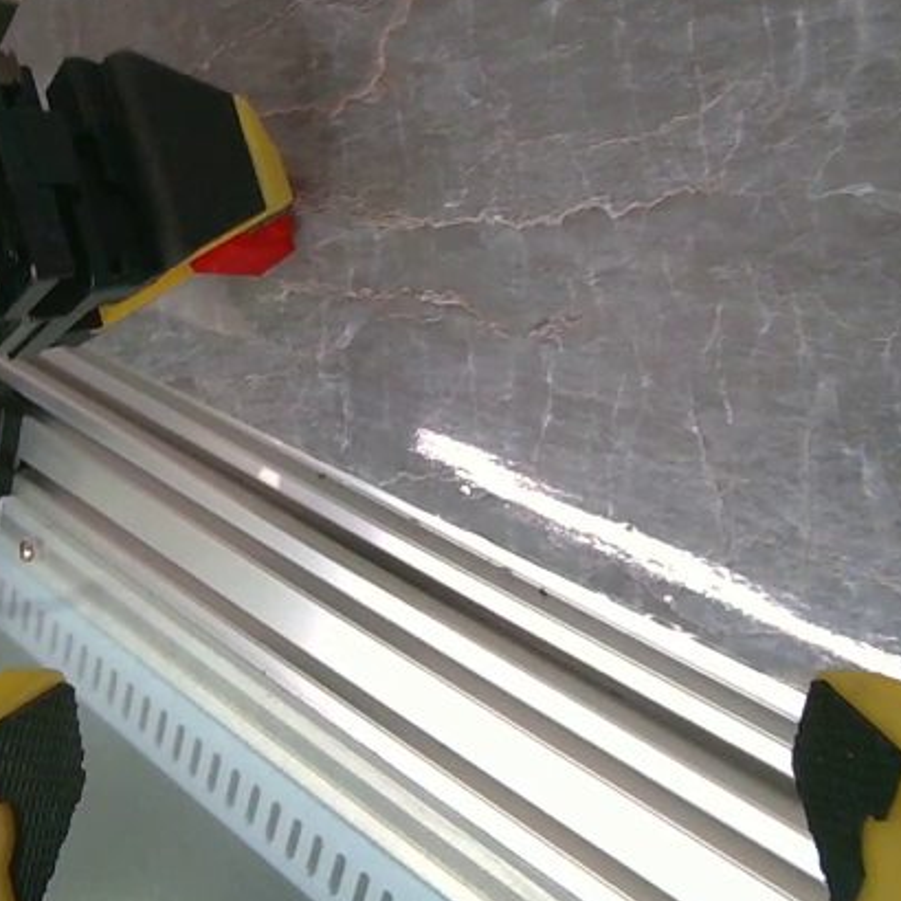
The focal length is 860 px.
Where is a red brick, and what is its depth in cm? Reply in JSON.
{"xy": [249, 251], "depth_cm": 29.5}
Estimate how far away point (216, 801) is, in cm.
34.4
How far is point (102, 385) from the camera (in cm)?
36.6
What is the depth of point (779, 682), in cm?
22.2
